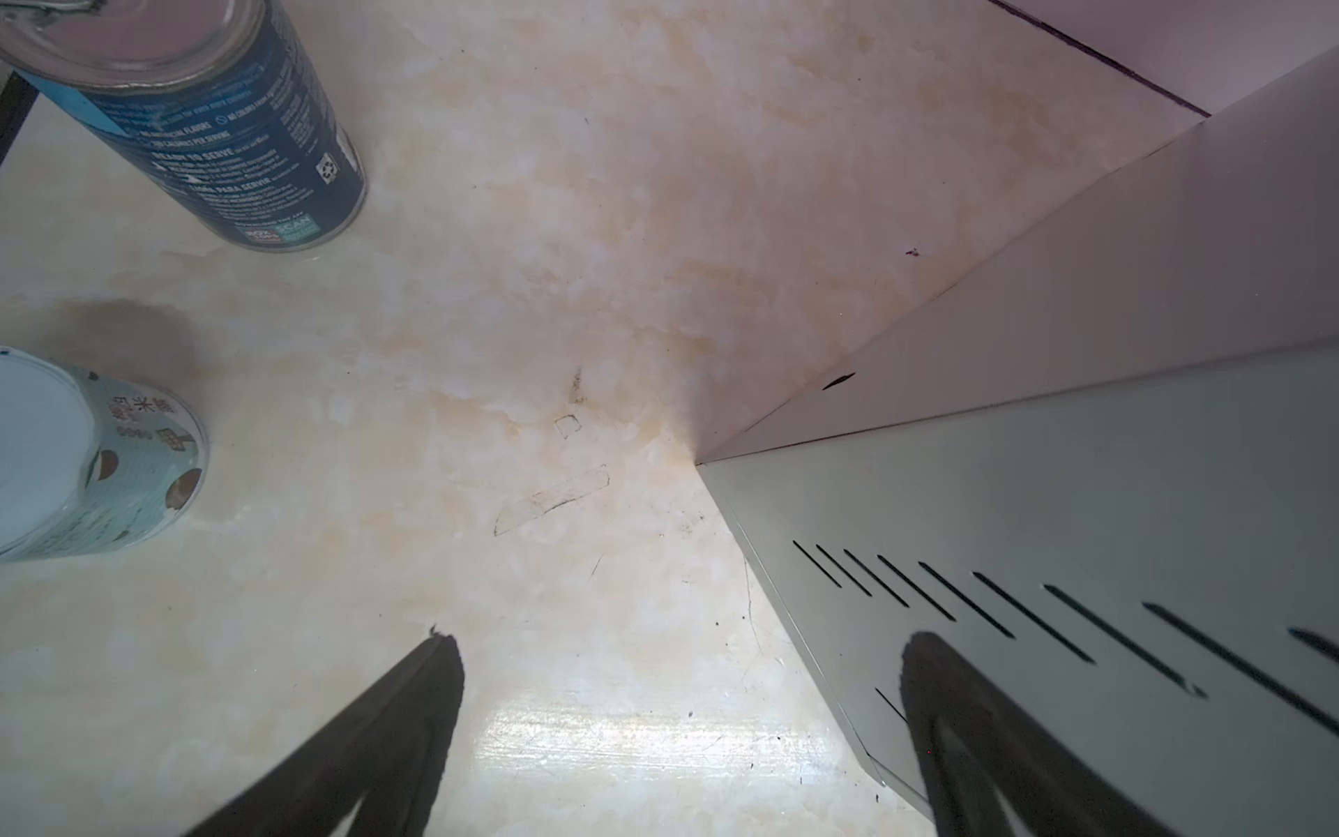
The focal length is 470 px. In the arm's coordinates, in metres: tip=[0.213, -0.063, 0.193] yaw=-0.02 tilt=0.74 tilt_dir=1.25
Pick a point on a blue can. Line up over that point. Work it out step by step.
Blue can: at (218, 123)
Going straight down, the gripper lands at: (590, 571)
Offset right in the picture: about -0.151 m
Offset up in the picture: about 0.163 m
Picture right, in the arm's axes = (cos(yaw), sin(yaw)) = (cos(-0.02), sin(-0.02)) = (1.000, -0.020)
Picture up, in the arm's axes = (-sin(yaw), cos(yaw)) = (0.020, 1.000)
Move = offset right * picture right + offset up * picture up = -0.151 * (1.000, -0.020) + 0.163 * (0.020, 1.000) = (-0.148, 0.166) m
Goal = tip + move = (0.213, -0.063) + (-0.148, 0.166) = (0.065, 0.103) m
Length of the move = sqrt((-0.148)^2 + 0.166^2) = 0.222 m
Lined up before moving (within 0.02 m)? 0.222 >= 0.02, so no
